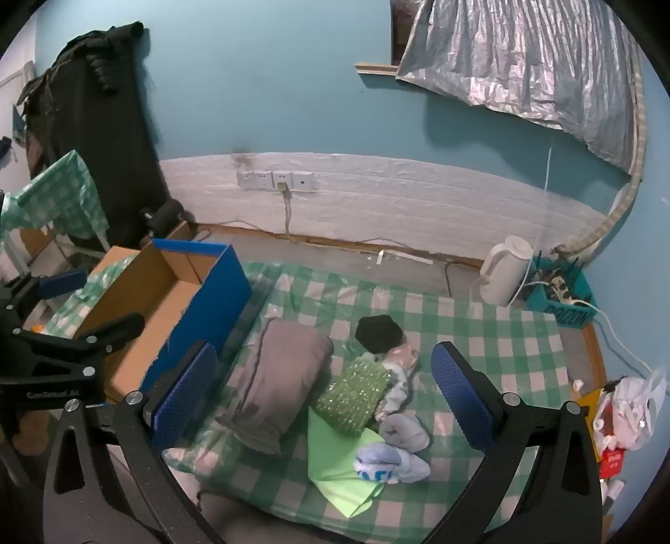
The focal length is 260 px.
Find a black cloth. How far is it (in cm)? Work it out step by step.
Pixel: (377, 333)
Edges: (363, 317), (392, 348)
Size in the image = sqrt((392 - 363)^2 + (348 - 317)^2) = 42 px
Real size: about 6.4 cm
Distance from the camera = focal length * real size / size in the image = 260 * 6.4 / 42 = 39.6 cm
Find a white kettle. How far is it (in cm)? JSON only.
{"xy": [506, 263], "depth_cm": 71.0}
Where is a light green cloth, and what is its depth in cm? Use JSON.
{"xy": [331, 452], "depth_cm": 26.9}
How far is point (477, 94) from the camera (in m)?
0.496
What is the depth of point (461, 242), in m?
0.921
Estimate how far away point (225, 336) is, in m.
0.380
